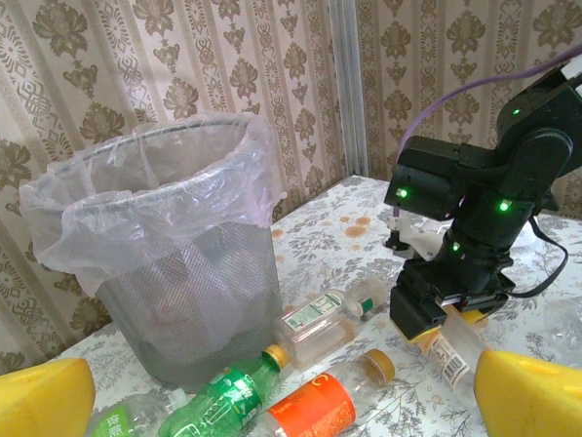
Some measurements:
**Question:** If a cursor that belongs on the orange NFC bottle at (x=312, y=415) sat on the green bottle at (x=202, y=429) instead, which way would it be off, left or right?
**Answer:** Left.

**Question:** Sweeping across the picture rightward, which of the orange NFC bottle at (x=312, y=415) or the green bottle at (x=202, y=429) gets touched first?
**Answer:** The green bottle.

